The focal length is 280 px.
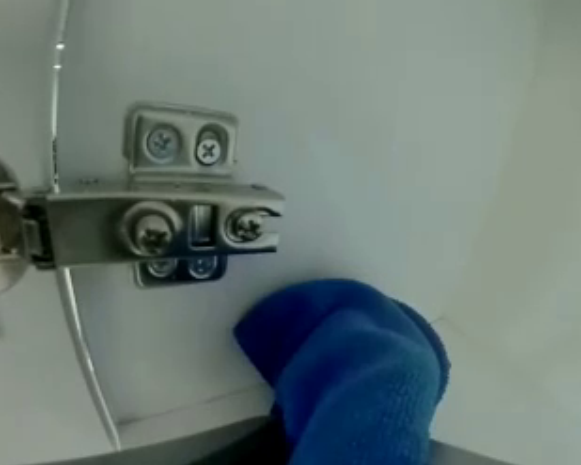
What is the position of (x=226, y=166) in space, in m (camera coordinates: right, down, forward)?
(-0.018, -0.018, 0.079)

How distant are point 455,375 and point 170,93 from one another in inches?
7.95

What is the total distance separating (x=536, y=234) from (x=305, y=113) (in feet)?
0.585

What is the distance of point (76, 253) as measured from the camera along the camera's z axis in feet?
0.168

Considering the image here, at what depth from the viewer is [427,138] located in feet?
0.403

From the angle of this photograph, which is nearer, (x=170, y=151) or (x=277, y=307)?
(x=170, y=151)

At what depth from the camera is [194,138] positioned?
7.2 centimetres

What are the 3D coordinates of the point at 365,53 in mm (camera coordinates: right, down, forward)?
(25, -63, 91)

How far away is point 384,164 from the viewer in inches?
4.52

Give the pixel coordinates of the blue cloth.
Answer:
[343,354]

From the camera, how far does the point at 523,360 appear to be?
6.03 inches

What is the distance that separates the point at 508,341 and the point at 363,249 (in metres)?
0.149

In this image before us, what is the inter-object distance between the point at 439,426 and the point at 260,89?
16.4cm

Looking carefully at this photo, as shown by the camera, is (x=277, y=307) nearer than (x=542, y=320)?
Yes

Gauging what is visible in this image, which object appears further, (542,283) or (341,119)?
(542,283)

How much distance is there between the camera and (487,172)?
6.44 inches

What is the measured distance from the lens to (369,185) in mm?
115

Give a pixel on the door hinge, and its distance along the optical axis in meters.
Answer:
(74, 228), 0.050 meters

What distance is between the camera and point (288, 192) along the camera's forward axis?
96mm
